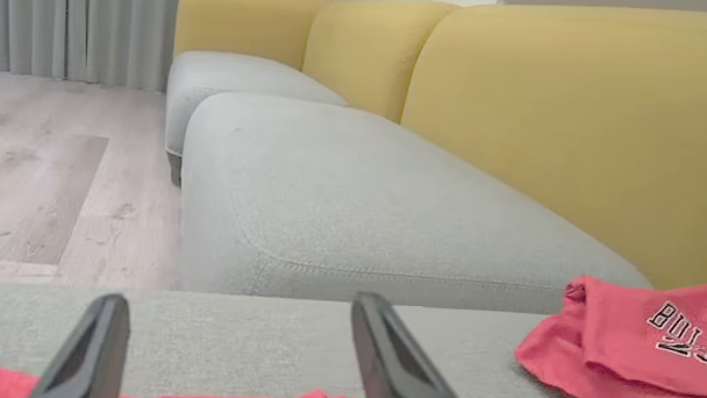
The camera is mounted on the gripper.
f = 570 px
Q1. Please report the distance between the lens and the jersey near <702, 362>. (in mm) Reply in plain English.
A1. Seen from the camera, the jersey near <702, 362> lies at a depth of 357 millimetres.

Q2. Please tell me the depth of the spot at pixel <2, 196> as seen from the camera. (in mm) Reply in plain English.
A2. Seen from the camera, the spot at pixel <2, 196> lies at a depth of 1386 millimetres.

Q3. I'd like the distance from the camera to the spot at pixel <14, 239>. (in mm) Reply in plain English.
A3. From the viewpoint of this photo, the spot at pixel <14, 239> is 1168 millimetres away.

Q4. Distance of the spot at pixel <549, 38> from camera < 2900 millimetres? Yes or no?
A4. Yes

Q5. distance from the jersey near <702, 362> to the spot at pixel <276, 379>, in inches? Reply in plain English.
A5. distance from the jersey near <702, 362> to the spot at pixel <276, 379> is roughly 9.7 inches

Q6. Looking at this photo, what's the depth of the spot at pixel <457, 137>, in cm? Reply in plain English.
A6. The spot at pixel <457, 137> sits 140.3 centimetres from the camera.

